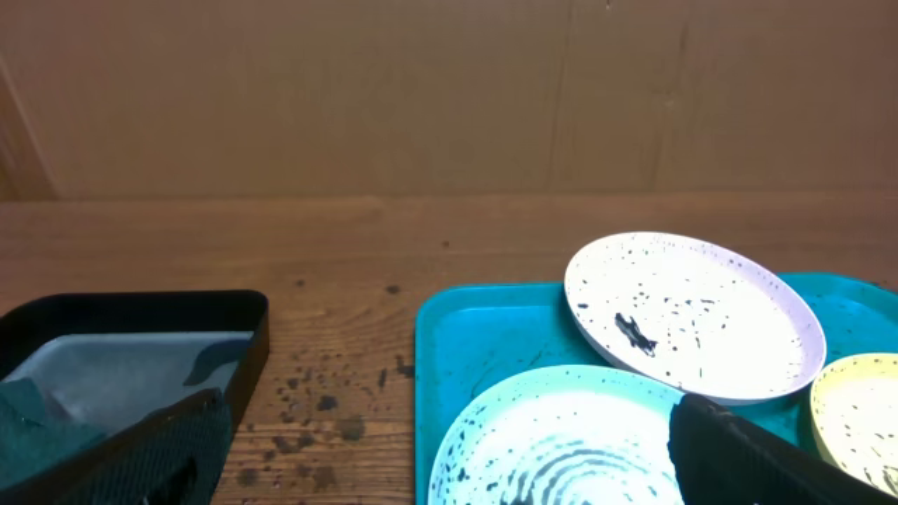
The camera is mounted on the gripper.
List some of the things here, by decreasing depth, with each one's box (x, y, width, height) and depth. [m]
white speckled plate: [564, 233, 262, 172]; 0.367 m
blue tray: [415, 274, 483, 230]; 0.357 m
yellow speckled plate: [811, 354, 87, 143]; 0.299 m
white speckled plate: [428, 365, 254, 140]; 0.278 m

